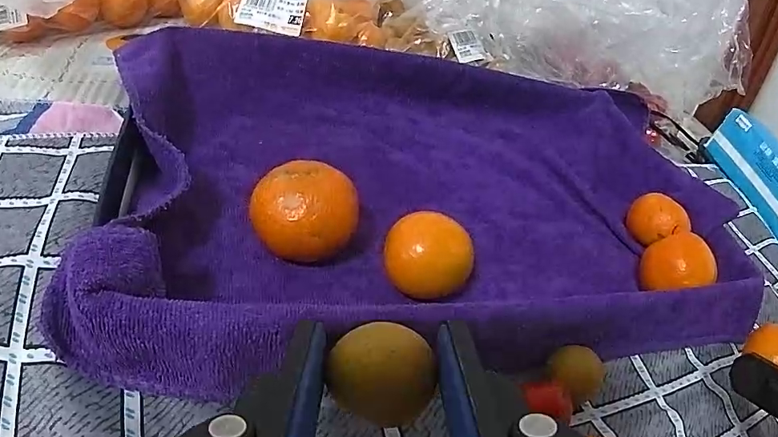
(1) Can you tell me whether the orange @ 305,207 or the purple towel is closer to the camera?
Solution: orange
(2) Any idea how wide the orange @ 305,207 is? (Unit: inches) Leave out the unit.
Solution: 1.6
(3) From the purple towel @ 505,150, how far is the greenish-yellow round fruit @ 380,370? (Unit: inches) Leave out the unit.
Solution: 9.2
